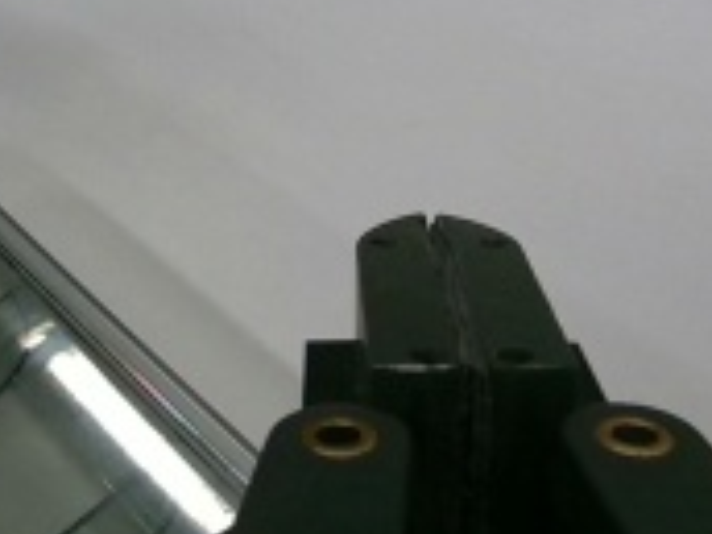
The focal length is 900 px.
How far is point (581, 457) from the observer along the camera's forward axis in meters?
0.069

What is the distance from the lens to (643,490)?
0.212 ft

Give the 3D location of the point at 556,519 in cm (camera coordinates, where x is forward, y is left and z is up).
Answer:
(7.3, -1.6, -2.0)

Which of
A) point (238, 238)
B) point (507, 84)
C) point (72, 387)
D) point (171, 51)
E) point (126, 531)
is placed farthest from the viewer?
point (171, 51)

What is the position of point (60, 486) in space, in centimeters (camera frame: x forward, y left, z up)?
(19.7, 6.4, -4.8)

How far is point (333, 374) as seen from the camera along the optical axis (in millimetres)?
85

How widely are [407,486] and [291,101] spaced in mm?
224

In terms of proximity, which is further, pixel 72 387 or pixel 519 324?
pixel 72 387

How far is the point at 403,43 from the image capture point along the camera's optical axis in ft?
0.969

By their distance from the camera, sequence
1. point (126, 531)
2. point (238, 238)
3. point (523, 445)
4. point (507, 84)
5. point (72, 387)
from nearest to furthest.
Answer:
1. point (523, 445)
2. point (126, 531)
3. point (72, 387)
4. point (238, 238)
5. point (507, 84)

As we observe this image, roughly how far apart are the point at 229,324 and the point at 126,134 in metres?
0.085

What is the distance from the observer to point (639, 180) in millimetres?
246

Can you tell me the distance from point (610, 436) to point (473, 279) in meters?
0.026

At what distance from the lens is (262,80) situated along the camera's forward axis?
0.288 m

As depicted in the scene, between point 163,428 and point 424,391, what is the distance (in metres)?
0.138

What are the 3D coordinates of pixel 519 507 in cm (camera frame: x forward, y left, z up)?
(7.9, -1.4, -2.1)

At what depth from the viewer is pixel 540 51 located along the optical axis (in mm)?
286

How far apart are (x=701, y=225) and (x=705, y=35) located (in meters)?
0.085

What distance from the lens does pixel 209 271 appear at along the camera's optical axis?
23.6 cm

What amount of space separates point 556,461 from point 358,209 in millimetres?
177

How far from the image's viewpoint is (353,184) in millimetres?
253

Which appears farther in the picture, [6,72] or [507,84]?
[6,72]

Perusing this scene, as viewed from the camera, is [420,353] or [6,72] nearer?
[420,353]
